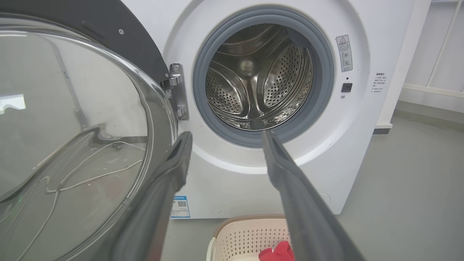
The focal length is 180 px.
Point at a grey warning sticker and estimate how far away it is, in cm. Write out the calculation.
Location: (342, 39)
Edge pixels: (341, 36), (348, 70)
Size in pixels = √((348 − 341)² + (70 − 36)²) = 35 px
True size ≈ 8.0 cm
Depth = focal length × true size / size in pixels = 180 × 8.0 / 35 = 41.1 cm
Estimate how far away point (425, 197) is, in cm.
69.4
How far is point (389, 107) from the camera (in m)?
1.090
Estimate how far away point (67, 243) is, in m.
0.233
